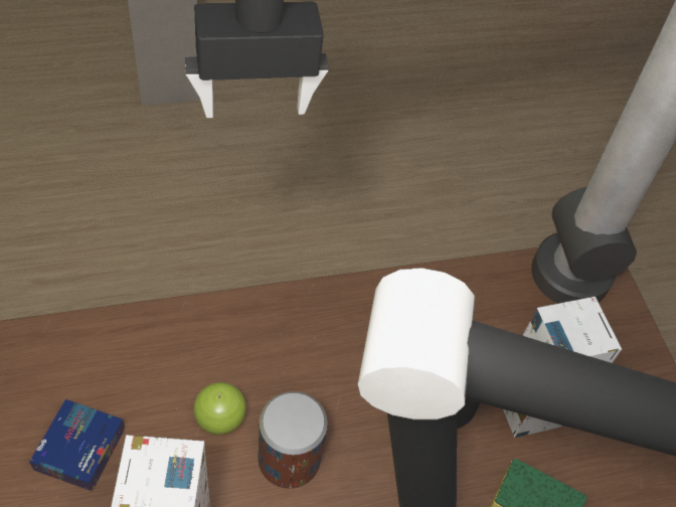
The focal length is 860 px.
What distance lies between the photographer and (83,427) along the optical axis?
3.271 feet

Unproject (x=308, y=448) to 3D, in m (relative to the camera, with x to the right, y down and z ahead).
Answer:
(-0.032, 0.208, 0.921)

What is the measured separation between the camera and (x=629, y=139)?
95.9cm

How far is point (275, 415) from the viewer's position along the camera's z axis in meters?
0.937

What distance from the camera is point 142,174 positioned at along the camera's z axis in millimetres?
2283

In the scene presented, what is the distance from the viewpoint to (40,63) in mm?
2485

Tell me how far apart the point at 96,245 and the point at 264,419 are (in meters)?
1.327

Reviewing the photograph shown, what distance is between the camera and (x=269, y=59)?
0.783m

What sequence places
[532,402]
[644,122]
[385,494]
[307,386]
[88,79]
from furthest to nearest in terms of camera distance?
[88,79], [307,386], [385,494], [644,122], [532,402]

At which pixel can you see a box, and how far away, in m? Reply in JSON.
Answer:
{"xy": [77, 445], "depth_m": 0.984}

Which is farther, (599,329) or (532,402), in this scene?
(599,329)

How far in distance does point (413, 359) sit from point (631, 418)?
171 millimetres

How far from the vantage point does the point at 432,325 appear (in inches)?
20.28

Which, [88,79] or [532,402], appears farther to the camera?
[88,79]

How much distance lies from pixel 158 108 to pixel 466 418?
164.8 centimetres

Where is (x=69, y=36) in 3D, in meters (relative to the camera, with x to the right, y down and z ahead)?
(-0.793, -0.641, 2.561)

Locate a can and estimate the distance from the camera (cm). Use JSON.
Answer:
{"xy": [291, 439], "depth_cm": 92.3}

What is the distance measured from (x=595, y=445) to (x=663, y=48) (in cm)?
49.2

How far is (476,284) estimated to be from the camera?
1.197 metres
